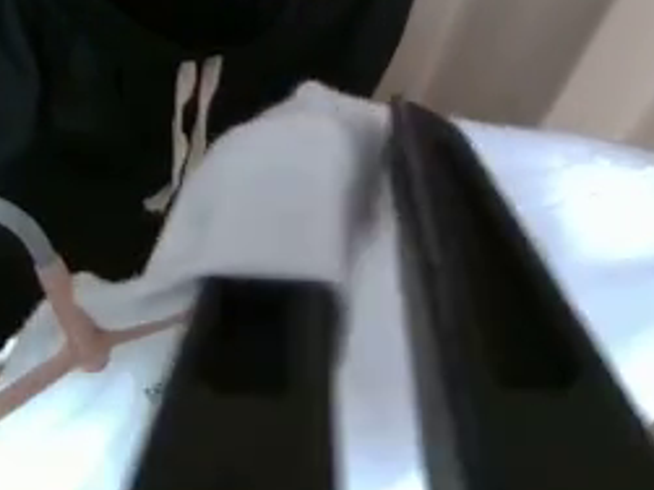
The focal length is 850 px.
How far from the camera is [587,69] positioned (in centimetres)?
77.0

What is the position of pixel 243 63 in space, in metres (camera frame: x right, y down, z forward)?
(-0.053, -0.116, 0.537)

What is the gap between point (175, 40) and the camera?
50.2 cm

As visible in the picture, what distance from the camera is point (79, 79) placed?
0.473 meters

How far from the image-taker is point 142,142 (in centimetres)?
54.1

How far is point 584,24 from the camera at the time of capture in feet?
2.429

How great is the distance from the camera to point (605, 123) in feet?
2.716

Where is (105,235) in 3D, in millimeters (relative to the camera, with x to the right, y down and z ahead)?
(-155, -6, 592)

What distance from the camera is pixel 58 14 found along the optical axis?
431mm

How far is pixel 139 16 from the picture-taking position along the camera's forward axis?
1.612ft

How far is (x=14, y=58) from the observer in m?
0.433

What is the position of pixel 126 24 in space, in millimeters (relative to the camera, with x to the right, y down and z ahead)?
(-110, -120, 453)

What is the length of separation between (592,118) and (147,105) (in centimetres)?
48.1

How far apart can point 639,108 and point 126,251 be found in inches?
20.07
